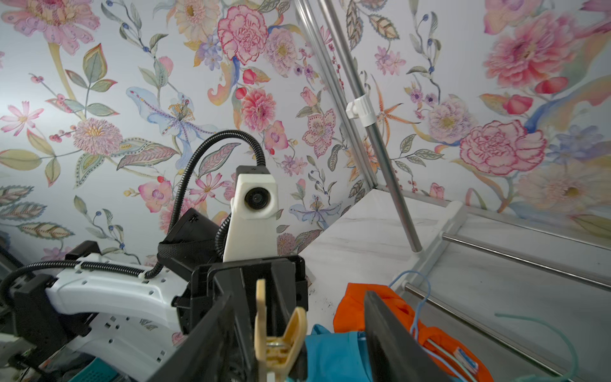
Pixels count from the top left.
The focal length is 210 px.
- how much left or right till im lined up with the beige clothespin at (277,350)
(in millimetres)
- 12 mm left
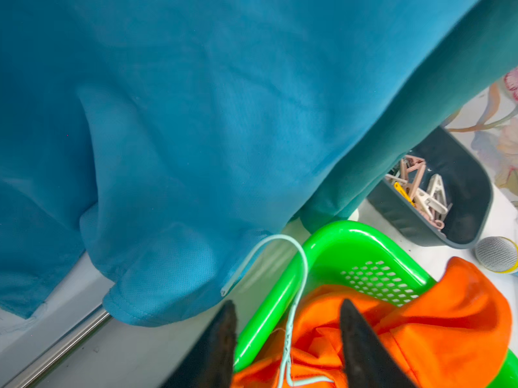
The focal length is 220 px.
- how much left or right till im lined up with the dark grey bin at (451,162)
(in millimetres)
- 267 mm right
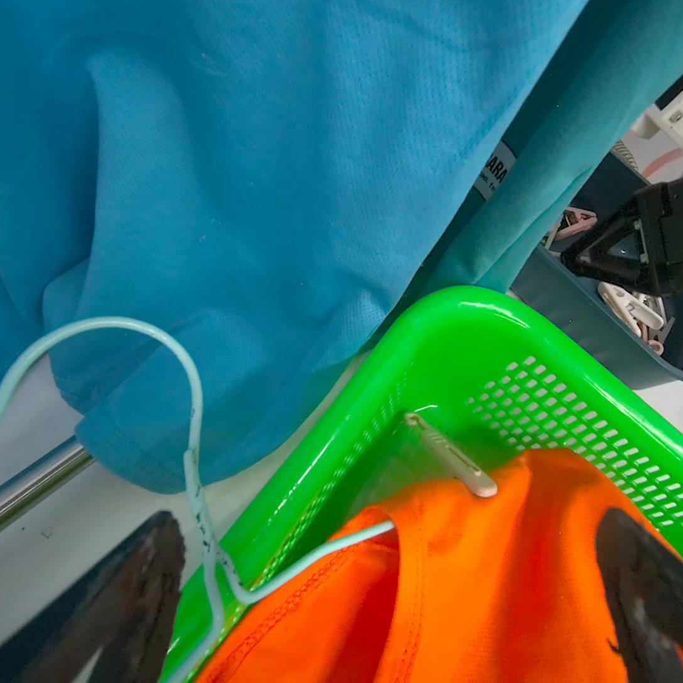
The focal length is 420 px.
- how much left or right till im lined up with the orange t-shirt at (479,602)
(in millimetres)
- 42 mm right
